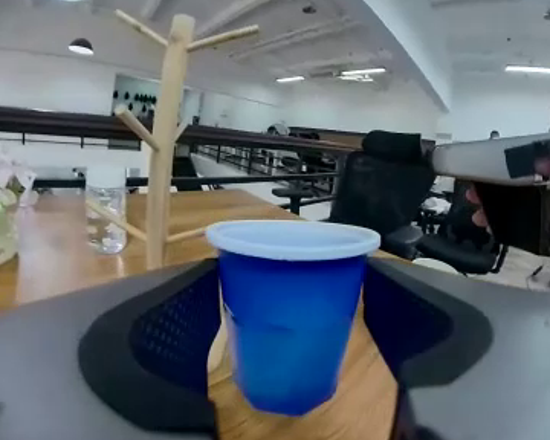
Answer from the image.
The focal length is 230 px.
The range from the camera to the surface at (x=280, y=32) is 409.6 cm.
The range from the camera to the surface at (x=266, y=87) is 616.5 cm.
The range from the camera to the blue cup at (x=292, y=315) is 8.2 cm.
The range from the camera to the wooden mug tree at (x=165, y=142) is 18.4 cm.
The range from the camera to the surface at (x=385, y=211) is 108.5 cm.
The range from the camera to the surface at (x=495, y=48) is 242.3 cm.
